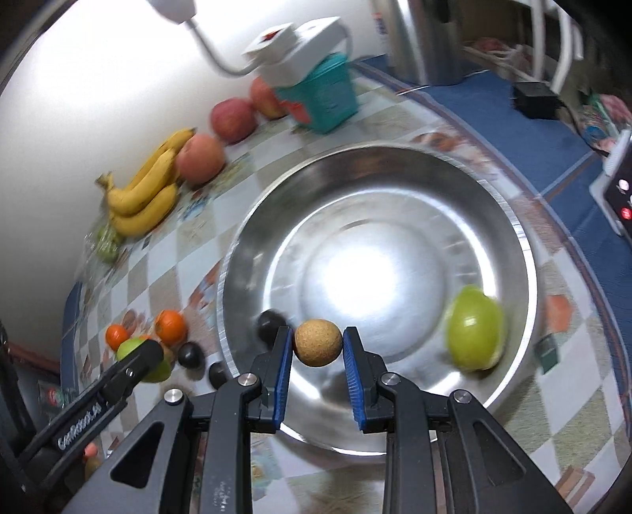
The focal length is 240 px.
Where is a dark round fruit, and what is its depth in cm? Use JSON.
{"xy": [269, 322], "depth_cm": 17.0}
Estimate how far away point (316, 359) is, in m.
0.112
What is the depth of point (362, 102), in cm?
26.5
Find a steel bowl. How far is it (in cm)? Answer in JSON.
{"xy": [237, 253], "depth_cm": 19.6}
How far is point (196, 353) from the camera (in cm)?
19.1
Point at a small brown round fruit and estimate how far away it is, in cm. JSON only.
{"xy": [318, 343], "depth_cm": 11.3}
